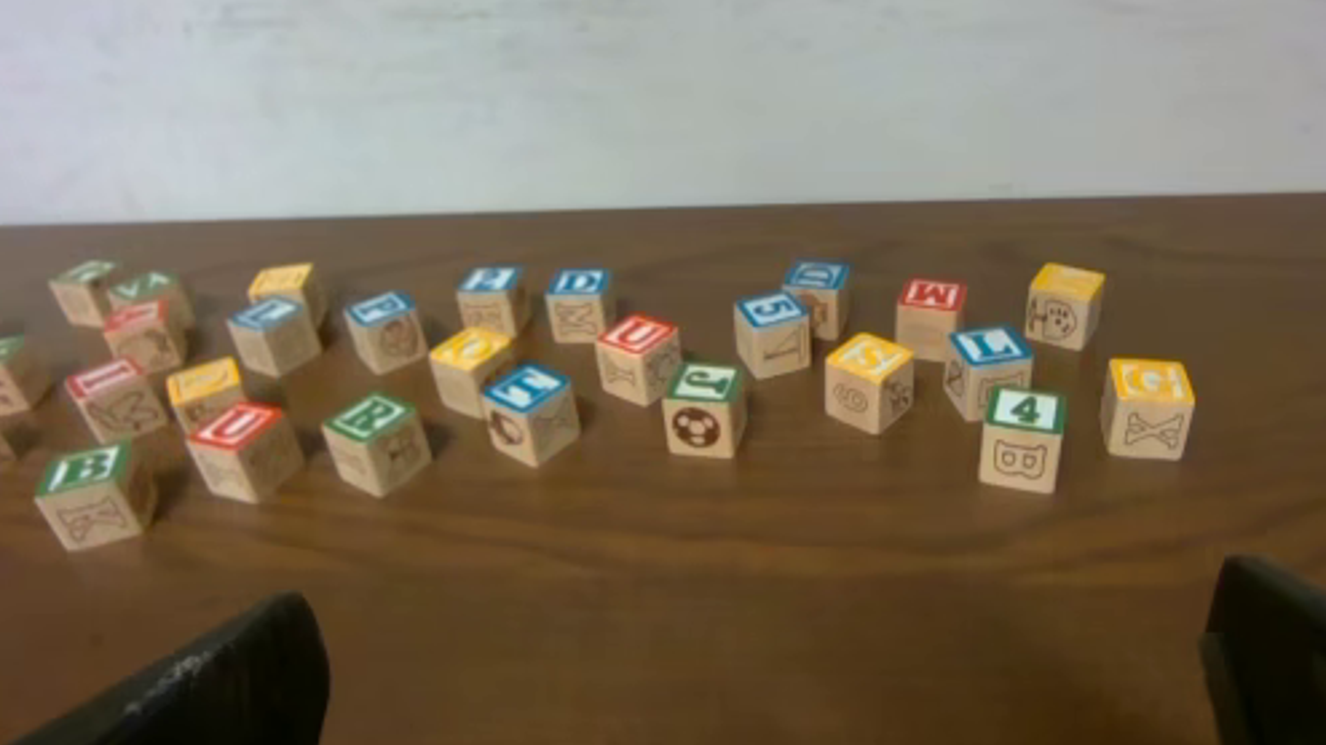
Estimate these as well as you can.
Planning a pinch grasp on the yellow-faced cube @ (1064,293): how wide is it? 33mm.
